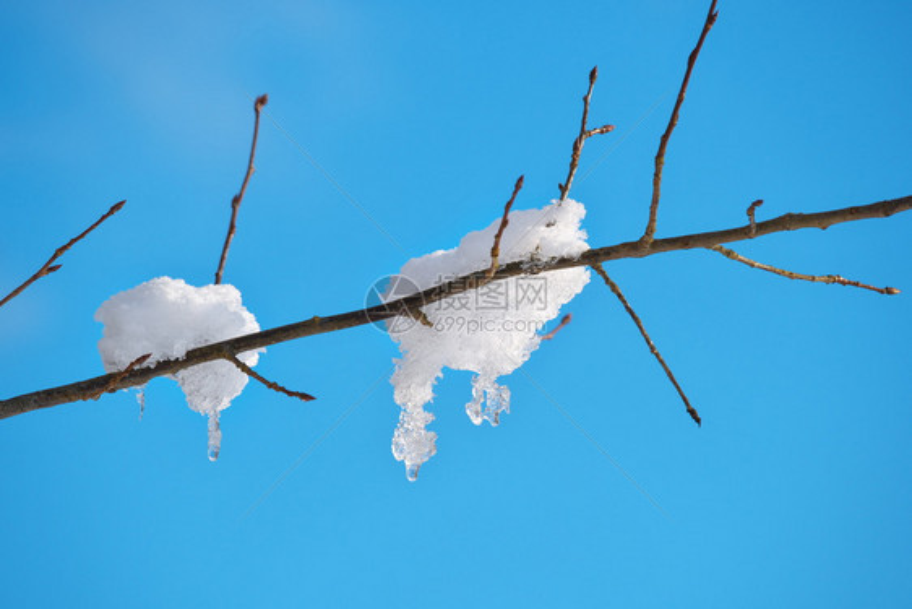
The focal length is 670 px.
- the spot at pixel (211,314) depth (from camera): 27.5 cm
- camera range to the small side branch at (242,185): 27.4 cm
- estimated depth of the snow clump at (481,317): 25.8 cm
- camera range to the spot at pixel (534,304): 25.8 cm
- the spot at pixel (549,237) depth estimate: 23.6 cm
- camera range to the spot at pixel (146,364): 25.4 cm
